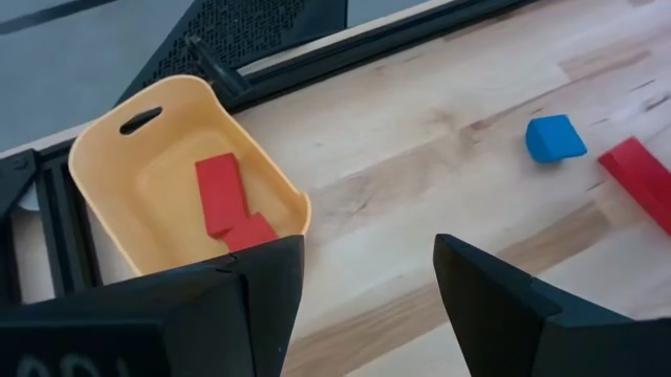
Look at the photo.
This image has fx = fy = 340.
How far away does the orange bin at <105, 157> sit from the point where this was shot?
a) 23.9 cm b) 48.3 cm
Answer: a
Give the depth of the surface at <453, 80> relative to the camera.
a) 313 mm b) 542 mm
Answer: a
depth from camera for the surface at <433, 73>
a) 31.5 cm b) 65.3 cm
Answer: a
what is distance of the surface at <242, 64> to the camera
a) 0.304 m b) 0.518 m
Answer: a
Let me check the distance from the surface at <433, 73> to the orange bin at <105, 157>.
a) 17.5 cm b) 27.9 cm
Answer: b
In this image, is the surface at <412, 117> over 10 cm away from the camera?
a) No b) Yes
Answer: b
